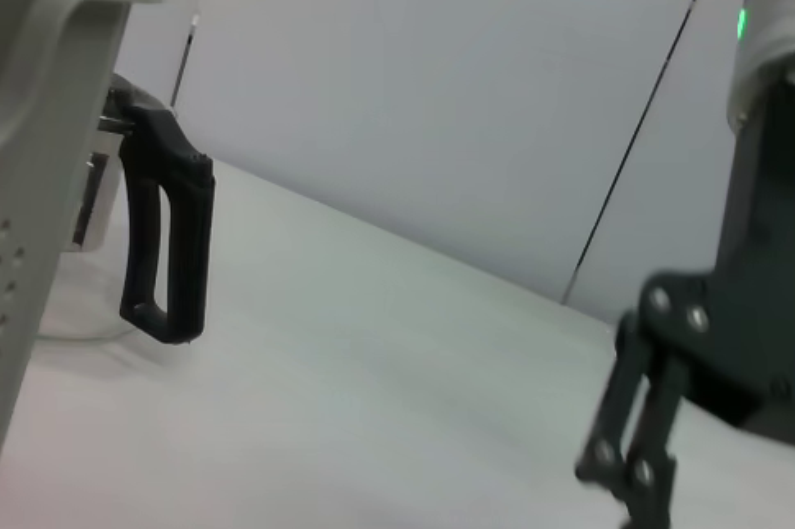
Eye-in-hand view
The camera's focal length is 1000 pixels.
the black handle @ (x=158, y=158) tip-to-tip length	4.2 inches
the black handle @ (x=158, y=158) depth	17.7 inches
